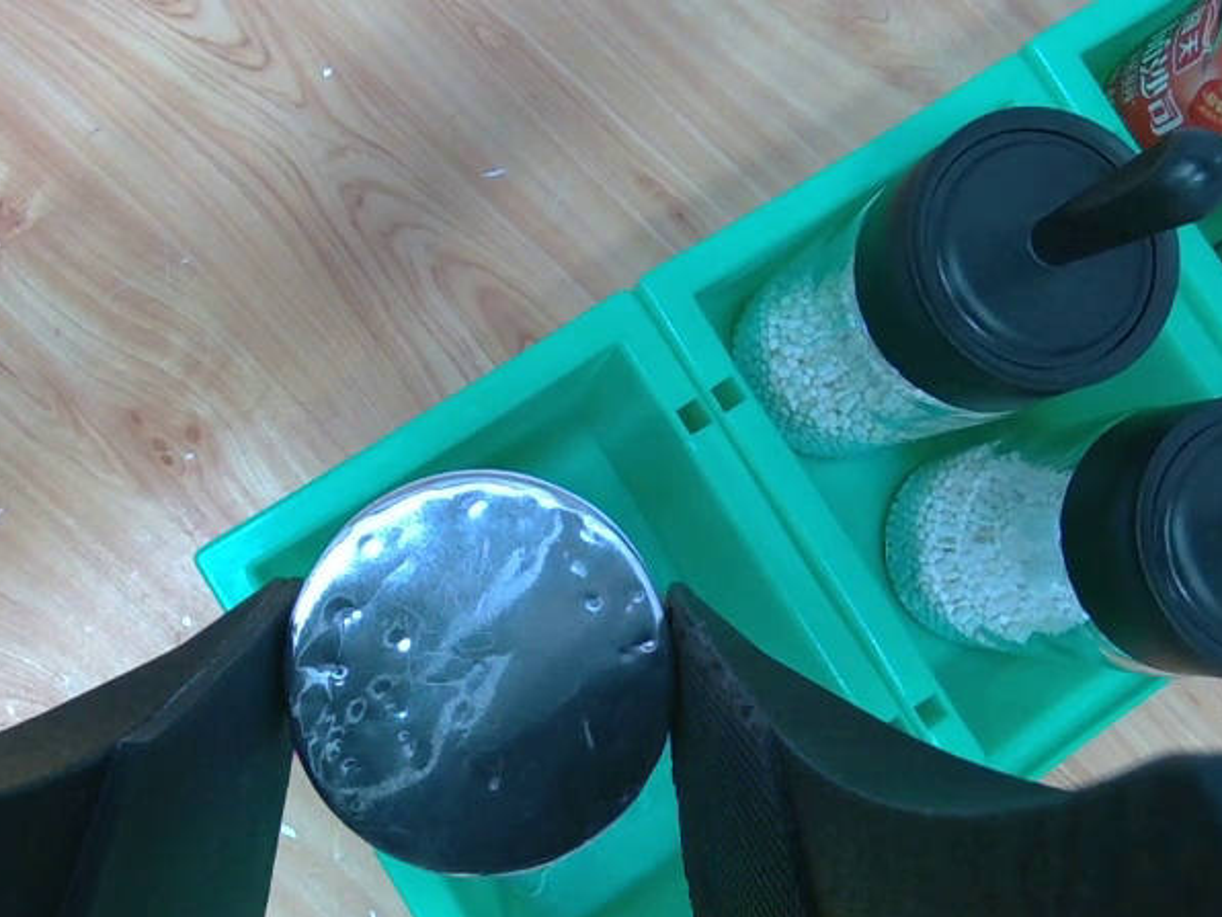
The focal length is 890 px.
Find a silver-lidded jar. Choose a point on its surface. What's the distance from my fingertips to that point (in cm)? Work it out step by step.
Where the fingertips would meet: at (481, 602), depth ≈ 14.9 cm
Silver-lidded jar: at (478, 655), depth ≈ 12.2 cm
Forward = object depth - fingertip depth = 12.2 - 14.9 = -2.7 cm
Right of the fingertips ≈ 0.1 cm
Down from the fingertips ≈ 0.4 cm
Total distance = sqrt(forward^2 + right^2 + down^2) = sqrt((-2.7)^2 + 0.1^2 + 0.4^2) = 2.7 cm
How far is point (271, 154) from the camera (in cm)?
28.8
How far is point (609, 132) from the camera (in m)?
0.297
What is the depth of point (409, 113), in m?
0.292
